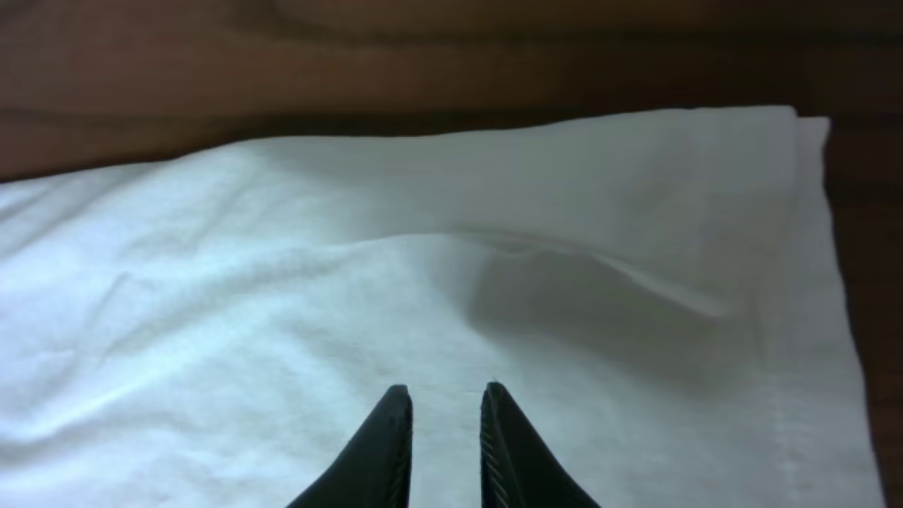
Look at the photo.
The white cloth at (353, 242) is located 2.3 in from the end effector's fingertips.
